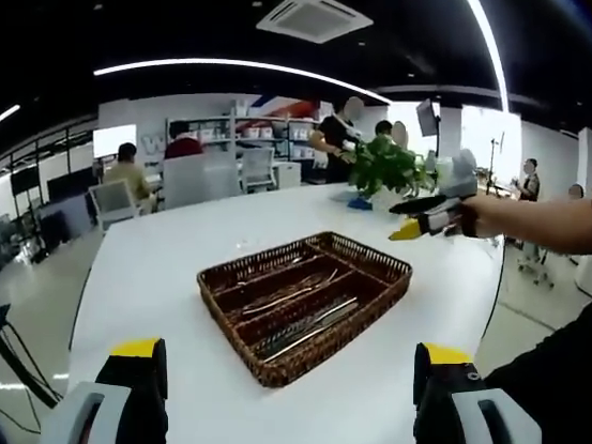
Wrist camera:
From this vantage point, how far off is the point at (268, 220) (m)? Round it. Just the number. 0.80
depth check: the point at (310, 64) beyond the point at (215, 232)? Yes
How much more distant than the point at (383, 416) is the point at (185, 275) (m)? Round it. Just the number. 0.29
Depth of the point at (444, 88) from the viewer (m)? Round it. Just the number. 3.43
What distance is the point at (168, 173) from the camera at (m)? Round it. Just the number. 1.07
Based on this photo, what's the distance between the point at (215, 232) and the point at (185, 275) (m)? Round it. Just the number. 0.25
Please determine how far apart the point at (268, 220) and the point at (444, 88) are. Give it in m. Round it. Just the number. 5.10
